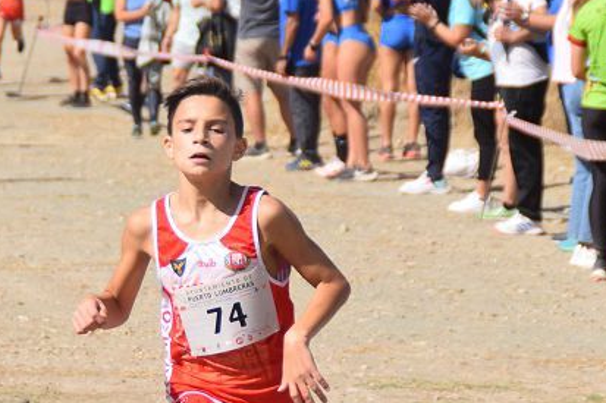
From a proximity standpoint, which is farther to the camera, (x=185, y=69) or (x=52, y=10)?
(x=52, y=10)

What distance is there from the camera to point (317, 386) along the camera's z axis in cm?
602

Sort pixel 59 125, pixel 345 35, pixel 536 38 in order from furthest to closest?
pixel 59 125
pixel 345 35
pixel 536 38

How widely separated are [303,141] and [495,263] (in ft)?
15.8

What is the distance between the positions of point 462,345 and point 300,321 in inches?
256

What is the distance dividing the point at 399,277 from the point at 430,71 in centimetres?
339

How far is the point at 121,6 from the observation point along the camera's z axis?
23.0 m

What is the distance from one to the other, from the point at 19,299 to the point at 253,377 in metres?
7.66

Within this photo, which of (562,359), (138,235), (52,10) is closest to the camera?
(138,235)

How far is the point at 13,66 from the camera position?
96.8 feet

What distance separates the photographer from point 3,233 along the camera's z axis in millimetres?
16186

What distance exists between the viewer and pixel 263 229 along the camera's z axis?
6.37 metres

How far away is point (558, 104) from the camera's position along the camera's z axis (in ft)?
72.5

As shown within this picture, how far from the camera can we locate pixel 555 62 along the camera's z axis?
587 inches

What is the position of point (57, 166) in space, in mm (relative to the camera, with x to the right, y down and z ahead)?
(-2348, -340, 20165)

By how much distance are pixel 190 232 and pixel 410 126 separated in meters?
14.8

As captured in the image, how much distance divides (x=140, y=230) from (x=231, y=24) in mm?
15166

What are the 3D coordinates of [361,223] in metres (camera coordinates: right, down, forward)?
(0.47, 0.18, 16.82)

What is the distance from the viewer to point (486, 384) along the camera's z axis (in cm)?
1151

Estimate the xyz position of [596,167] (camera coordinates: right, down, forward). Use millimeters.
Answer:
(1912, -217, 13891)

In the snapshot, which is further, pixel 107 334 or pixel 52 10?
pixel 52 10

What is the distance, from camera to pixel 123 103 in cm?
2577

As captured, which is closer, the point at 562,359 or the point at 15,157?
the point at 562,359
